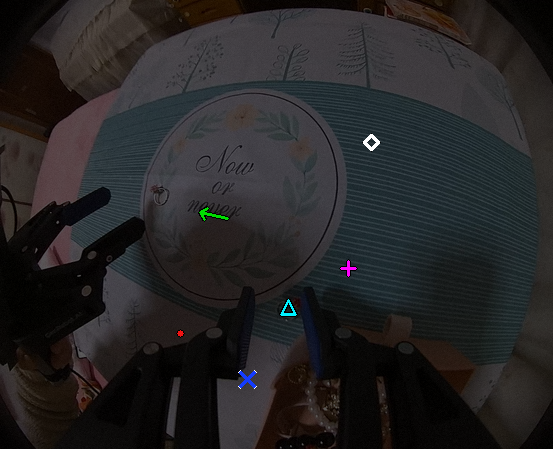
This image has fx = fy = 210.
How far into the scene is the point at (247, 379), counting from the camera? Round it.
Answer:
The point at (247, 379) sits about 16cm away.
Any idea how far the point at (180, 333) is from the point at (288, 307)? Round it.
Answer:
Best guess: 11cm.
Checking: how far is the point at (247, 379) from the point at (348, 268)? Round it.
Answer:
The distance is about 13cm.
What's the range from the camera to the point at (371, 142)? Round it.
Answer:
It's roughly 14cm from the lens.
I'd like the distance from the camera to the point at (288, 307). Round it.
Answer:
Looks like 15cm.
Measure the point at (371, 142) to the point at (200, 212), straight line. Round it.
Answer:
Around 15cm, point to point.
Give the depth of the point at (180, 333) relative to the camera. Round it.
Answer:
I'd estimate 17cm.
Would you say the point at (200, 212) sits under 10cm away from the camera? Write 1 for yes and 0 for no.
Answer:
0
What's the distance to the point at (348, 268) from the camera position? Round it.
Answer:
14cm or so.
